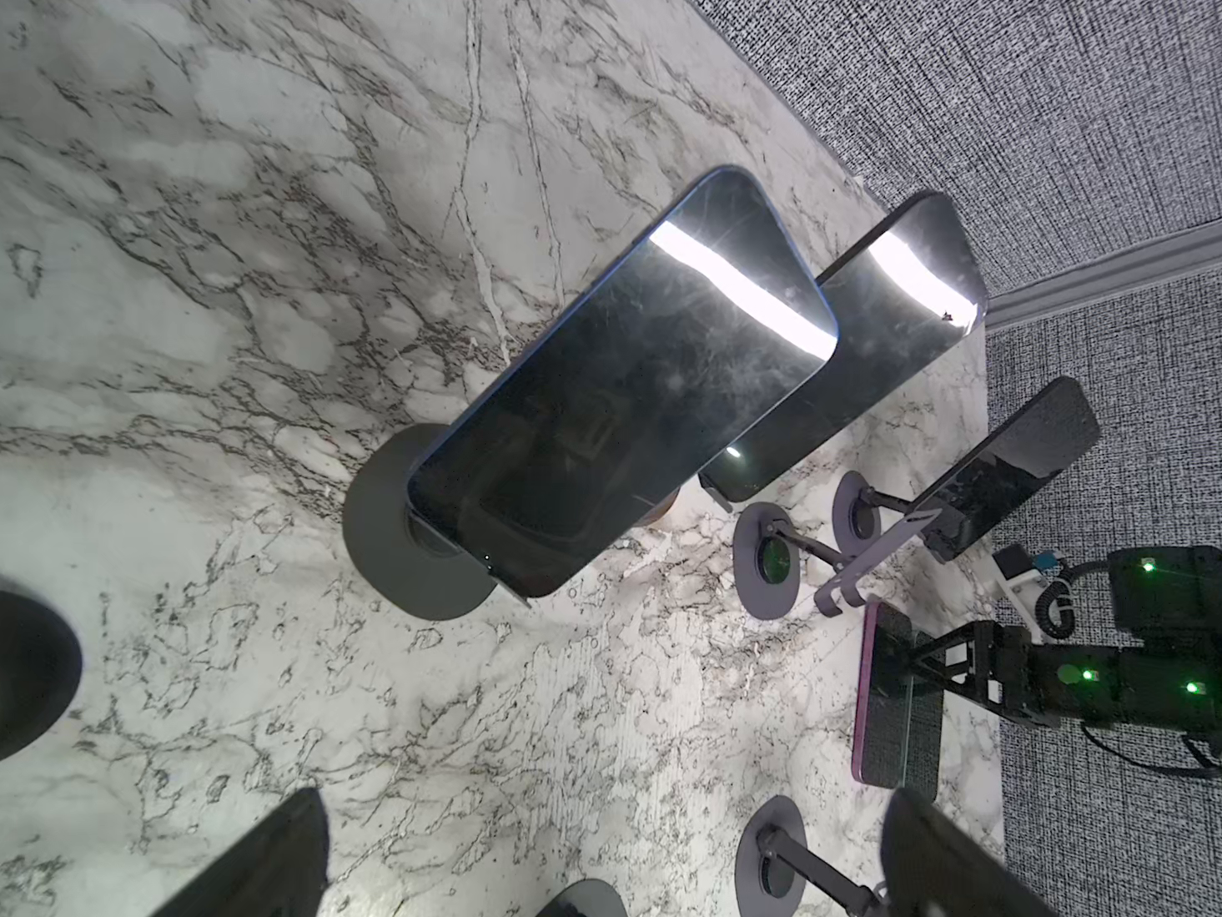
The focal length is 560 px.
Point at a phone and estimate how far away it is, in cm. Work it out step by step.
Location: (697, 332)
Opposite edges: (471, 554), (791, 241)
Size in the image = sqrt((791 - 471)**2 + (554 - 241)**2) = 448 px
Physical size ~ 13.9 cm
Depth = focal length * physical size / size in the image = 560 * 13.9 / 448 = 17.4 cm
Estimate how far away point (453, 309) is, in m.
0.272
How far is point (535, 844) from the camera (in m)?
0.276
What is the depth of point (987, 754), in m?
0.645
